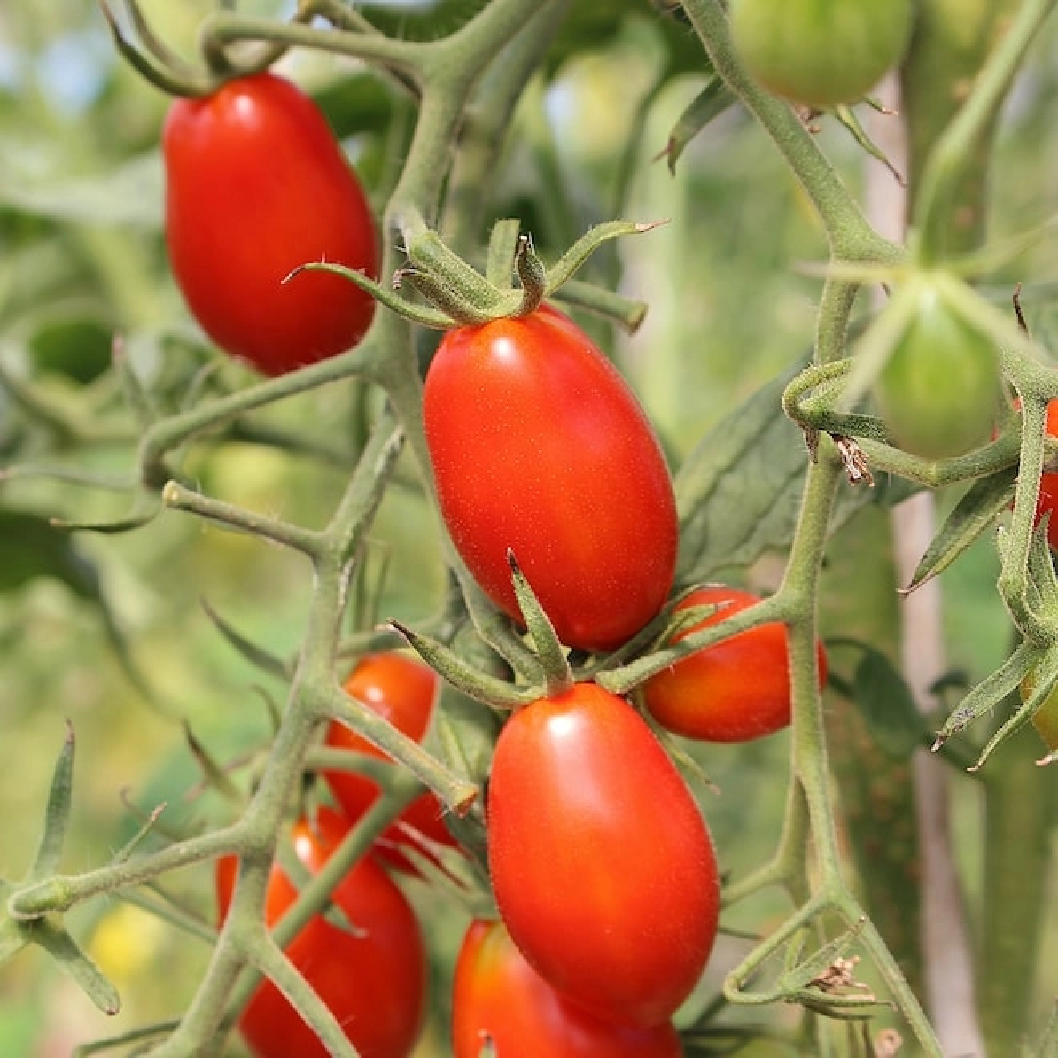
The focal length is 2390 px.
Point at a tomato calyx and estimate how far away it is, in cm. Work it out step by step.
Location: (496, 284)
Edge pixels: (284, 281), (643, 303)
Apparent size = sqrt((643 - 284)^2 + (303 - 281)^2) = 360 px
True size ≈ 5.8 cm
Depth = focal length * true size / apparent size = 2390 * 5.8 / 360 = 38.5 cm
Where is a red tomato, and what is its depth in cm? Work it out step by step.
Location: (552, 476)
Edge pixels: (481, 329), (629, 637)
Apparent size = sqrt((629 - 481)^2 + (637 - 329)^2) = 342 px
True size ≈ 5.6 cm
Depth = focal length * true size / apparent size = 2390 * 5.6 / 342 = 39.1 cm
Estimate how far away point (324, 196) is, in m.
0.47
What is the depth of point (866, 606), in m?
0.54
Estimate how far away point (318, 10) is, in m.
0.44
